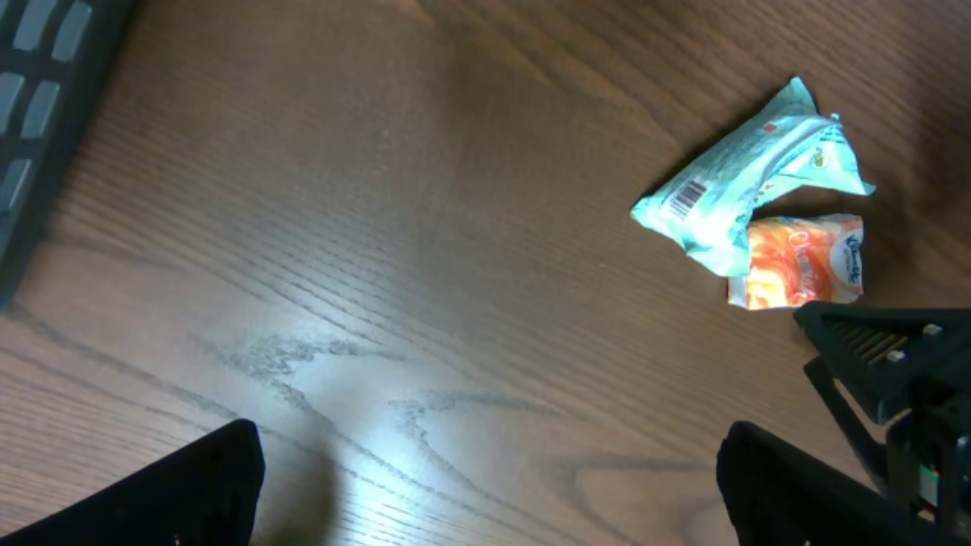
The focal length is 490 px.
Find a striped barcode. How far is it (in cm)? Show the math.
Position in the image: (692, 190)
Opposite edges: (675, 213), (697, 182)
Size in pixels = √((697 − 675)² + (213 − 182)²) = 38 px
Actual size ≈ 2.1 cm
Depth = focal length × actual size / size in pixels = 490 × 2.1 / 38 = 27.1 cm
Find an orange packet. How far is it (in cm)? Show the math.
Position in the image: (807, 260)
Opposite edges: (751, 264), (860, 258)
Size in pixels = √((860 − 751)² + (264 − 258)²) = 109 px
Actual size ≈ 6.6 cm
Depth = focal length × actual size / size in pixels = 490 × 6.6 / 109 = 29.7 cm
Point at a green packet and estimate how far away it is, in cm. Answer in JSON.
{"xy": [786, 152], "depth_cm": 26.1}
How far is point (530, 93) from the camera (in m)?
0.283
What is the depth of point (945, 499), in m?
0.201
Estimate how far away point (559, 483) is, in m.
0.330
